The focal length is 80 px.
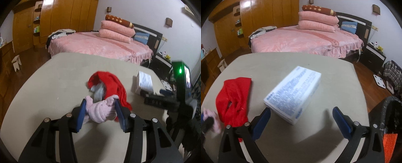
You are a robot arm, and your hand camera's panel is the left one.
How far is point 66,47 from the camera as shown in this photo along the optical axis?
618 mm

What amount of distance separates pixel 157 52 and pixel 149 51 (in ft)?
1.164

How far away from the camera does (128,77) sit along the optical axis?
285 mm

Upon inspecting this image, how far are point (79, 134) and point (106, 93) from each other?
0.099 meters

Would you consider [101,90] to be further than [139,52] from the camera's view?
No

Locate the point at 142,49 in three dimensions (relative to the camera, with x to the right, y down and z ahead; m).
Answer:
(0.777, -0.621, 1.206)

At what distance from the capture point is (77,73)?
0.249 metres

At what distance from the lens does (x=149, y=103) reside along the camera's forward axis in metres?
0.132

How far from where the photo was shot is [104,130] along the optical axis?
13.0cm

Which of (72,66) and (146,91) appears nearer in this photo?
(146,91)

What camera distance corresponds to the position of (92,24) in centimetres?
274.4

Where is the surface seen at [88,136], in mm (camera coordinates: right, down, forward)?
(-23, 100, 115)

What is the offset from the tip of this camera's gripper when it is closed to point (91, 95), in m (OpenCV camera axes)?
(-0.023, -0.001, 0.062)

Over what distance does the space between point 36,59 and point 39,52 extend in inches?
21.95

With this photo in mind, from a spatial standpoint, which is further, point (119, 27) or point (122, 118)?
point (119, 27)

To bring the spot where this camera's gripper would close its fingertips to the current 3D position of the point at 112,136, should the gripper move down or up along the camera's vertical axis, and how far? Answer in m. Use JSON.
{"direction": "down", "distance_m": 0.070}

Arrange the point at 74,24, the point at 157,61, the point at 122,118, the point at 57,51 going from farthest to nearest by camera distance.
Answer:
the point at 74,24 > the point at 157,61 > the point at 57,51 > the point at 122,118

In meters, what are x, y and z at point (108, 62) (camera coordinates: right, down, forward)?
(0.036, -0.088, 0.345)

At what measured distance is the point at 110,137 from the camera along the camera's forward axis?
12.0 centimetres

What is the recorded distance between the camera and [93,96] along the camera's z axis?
191mm

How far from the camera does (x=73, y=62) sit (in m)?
0.305

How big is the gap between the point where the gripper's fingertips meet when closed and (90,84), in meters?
0.080

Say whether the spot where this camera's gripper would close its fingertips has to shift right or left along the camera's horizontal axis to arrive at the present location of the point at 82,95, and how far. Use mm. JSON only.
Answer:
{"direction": "left", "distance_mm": 47}

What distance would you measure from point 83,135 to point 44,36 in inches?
119.47

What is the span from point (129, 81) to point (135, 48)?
105.9 centimetres

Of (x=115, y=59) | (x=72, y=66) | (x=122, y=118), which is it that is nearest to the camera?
(x=122, y=118)

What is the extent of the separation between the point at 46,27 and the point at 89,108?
3023mm
